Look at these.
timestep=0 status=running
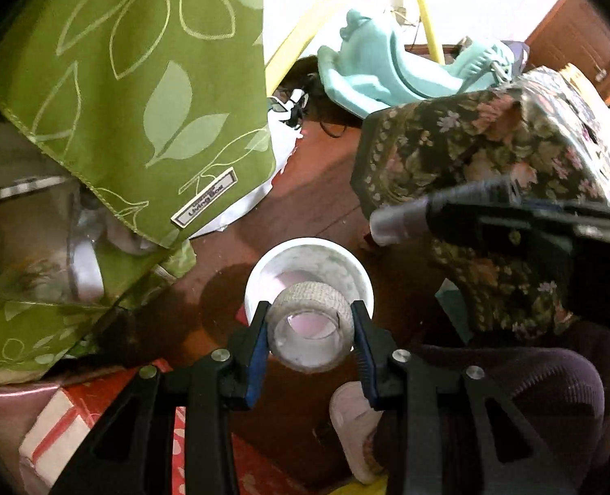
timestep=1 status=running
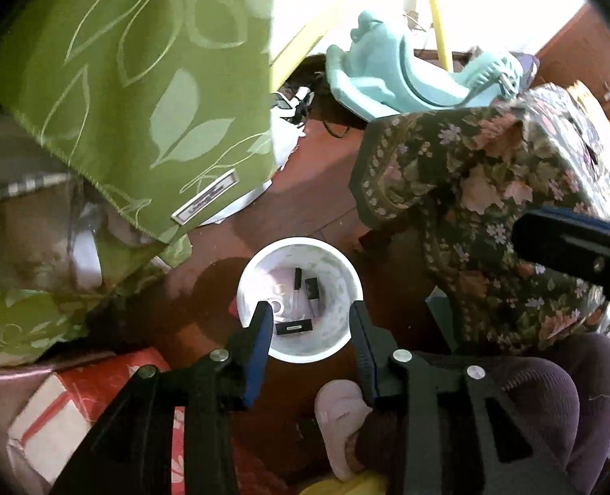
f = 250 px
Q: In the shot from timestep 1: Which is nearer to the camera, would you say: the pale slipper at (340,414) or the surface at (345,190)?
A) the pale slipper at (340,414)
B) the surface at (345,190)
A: A)
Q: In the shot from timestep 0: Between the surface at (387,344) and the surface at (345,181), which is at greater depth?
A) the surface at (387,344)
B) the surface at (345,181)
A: B)
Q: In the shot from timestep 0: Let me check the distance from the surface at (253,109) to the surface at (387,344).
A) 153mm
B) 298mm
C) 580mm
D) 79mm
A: A)
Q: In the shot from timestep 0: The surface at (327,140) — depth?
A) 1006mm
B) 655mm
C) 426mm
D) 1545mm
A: B)
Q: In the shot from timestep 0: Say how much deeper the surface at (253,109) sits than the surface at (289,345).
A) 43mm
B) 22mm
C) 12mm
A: A)
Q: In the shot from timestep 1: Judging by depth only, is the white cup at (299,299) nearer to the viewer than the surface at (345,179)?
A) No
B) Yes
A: B)
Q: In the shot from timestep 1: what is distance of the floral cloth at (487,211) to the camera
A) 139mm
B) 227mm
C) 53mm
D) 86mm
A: B)
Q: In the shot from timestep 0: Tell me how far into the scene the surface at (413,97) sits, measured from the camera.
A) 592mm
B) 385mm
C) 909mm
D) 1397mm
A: A)
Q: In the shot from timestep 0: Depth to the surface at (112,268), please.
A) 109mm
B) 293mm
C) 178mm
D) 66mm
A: C)
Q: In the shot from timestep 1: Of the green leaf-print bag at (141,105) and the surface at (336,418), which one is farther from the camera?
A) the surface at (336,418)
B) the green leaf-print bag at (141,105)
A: A)
